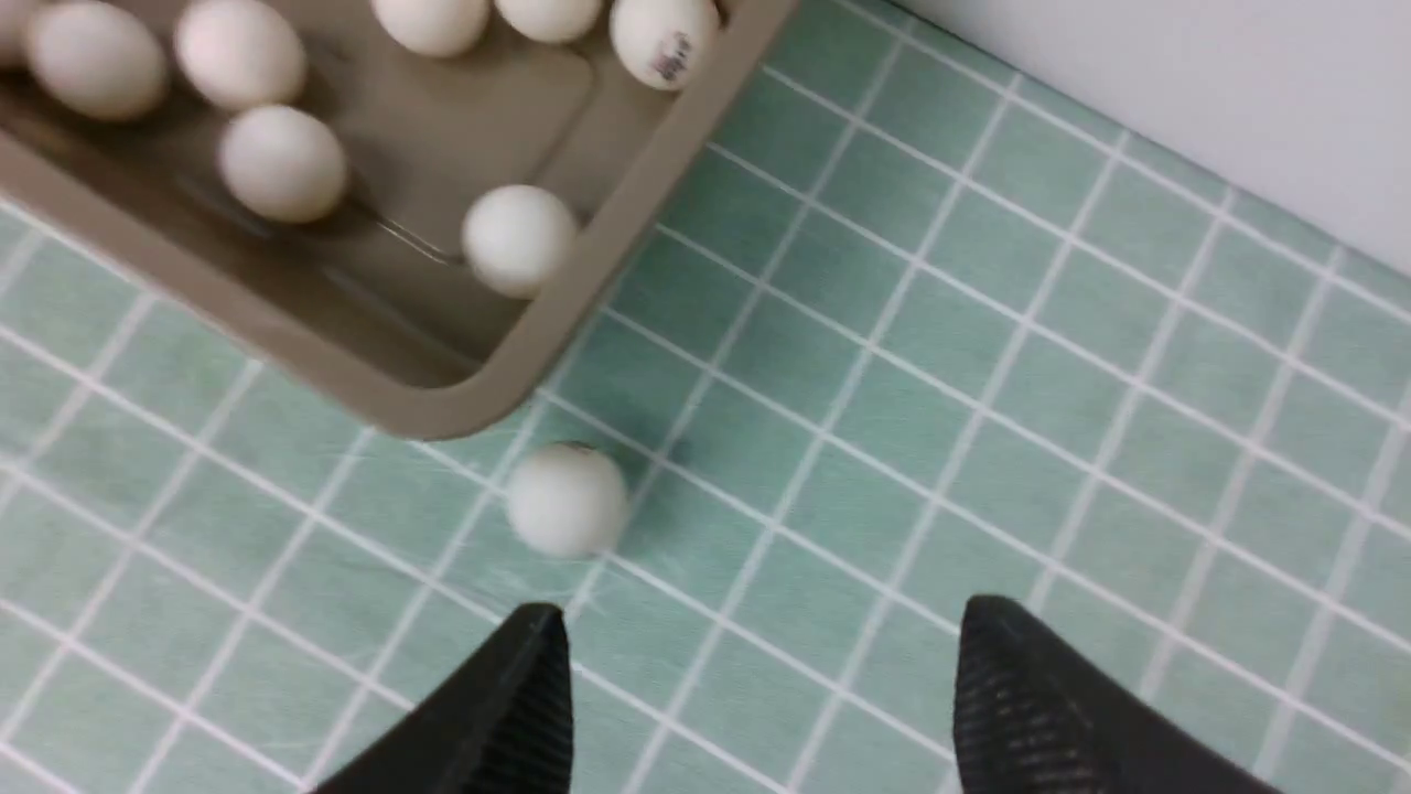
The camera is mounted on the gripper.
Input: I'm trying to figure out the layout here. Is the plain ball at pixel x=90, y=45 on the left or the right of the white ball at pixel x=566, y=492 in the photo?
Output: left
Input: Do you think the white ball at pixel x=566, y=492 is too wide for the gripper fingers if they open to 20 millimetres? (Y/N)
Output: Y
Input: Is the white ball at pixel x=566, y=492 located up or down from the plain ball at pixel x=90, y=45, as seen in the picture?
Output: down
